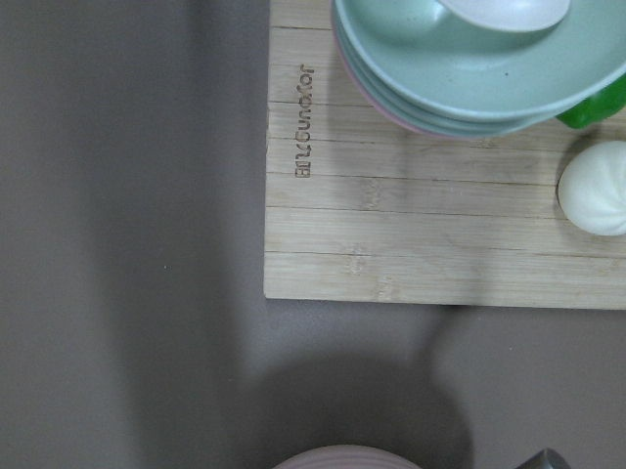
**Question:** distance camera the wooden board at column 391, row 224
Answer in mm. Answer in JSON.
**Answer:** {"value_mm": 305}

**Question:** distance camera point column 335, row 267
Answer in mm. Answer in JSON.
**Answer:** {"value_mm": 309}

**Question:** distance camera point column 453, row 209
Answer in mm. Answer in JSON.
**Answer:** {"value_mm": 305}

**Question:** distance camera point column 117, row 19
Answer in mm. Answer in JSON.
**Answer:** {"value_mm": 288}

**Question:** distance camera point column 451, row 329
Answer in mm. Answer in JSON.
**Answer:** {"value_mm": 334}

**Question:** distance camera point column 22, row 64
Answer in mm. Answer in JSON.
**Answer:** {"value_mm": 292}

